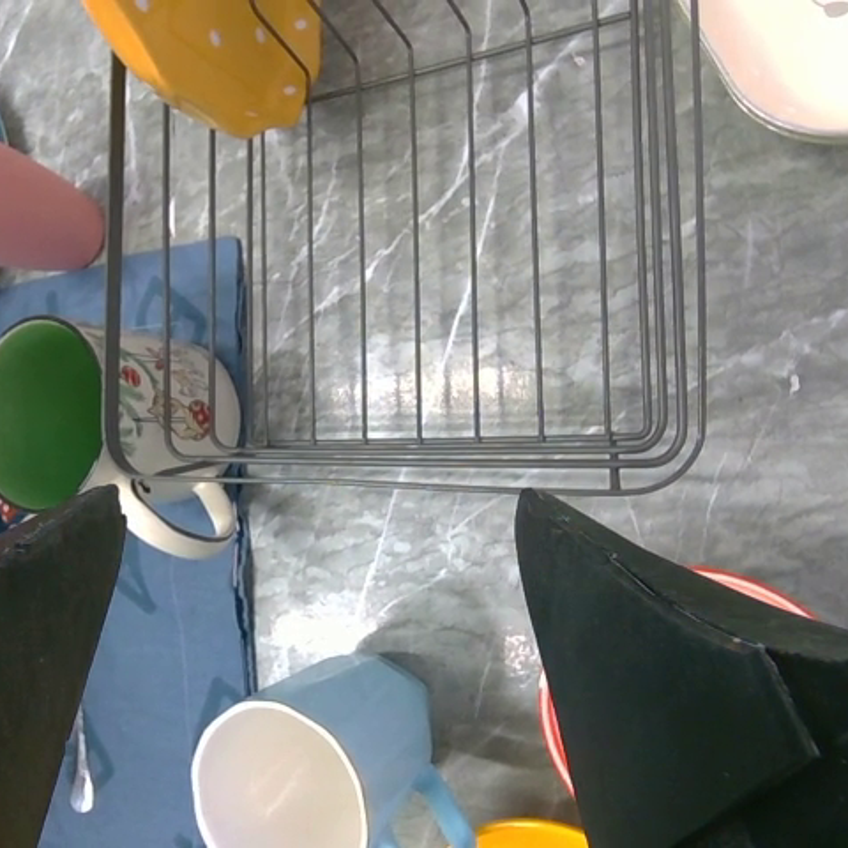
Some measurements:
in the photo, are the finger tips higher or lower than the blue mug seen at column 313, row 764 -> higher
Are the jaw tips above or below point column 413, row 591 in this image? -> above
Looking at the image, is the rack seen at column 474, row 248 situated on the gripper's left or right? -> right
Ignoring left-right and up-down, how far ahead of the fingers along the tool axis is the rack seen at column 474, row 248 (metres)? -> 0.221 m
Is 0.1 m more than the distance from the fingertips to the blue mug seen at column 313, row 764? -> no
